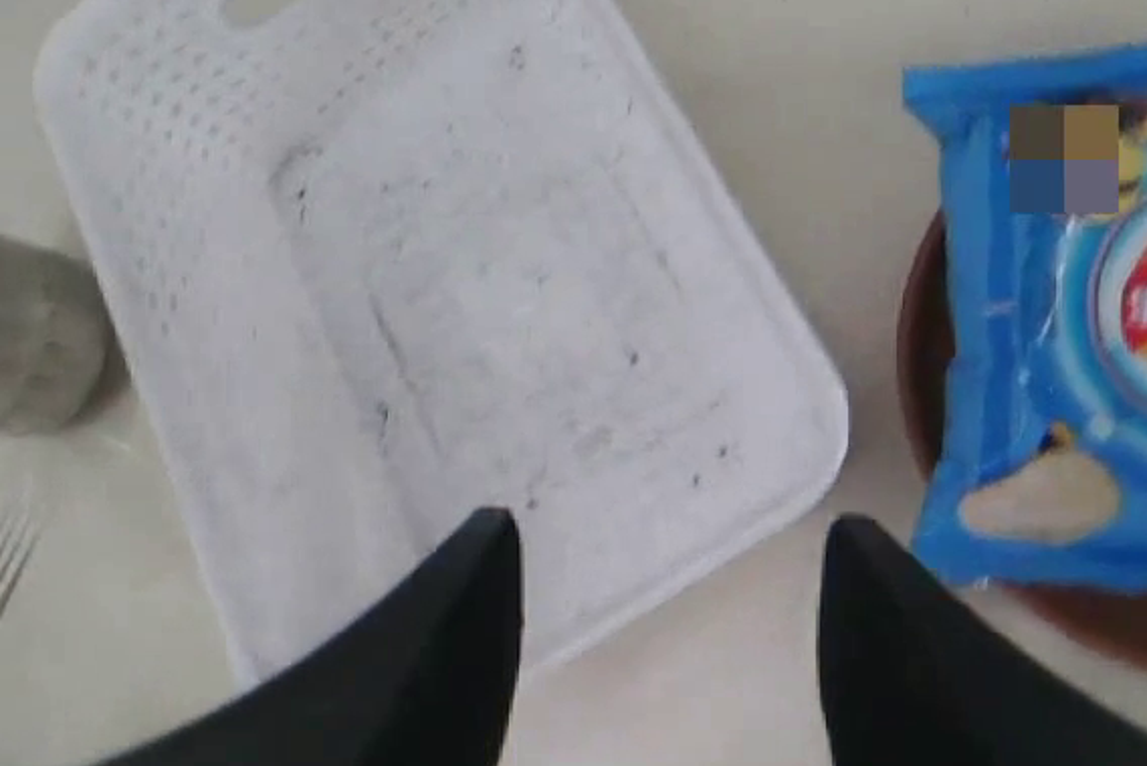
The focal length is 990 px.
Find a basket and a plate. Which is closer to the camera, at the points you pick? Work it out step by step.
Basket: at (443, 292), depth ≈ 32.9 cm
Plate: at (1131, 627), depth ≈ 24.5 cm
Depths: 24.5 < 32.9
Closer: plate
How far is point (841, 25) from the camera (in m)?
0.305
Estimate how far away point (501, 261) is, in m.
0.325
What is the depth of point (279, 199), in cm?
35.7
